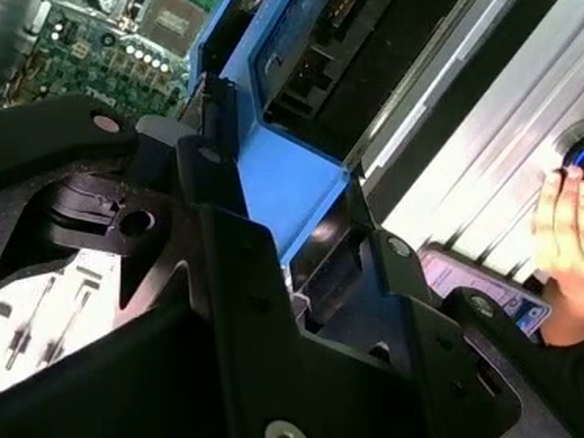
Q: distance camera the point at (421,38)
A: Approximately 5 inches
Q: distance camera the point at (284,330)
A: Approximately 3 inches
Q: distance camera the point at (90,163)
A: Approximately 4 inches
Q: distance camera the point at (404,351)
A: Approximately 4 inches
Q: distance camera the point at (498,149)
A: Approximately 22 inches
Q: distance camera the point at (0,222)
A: Approximately 3 inches
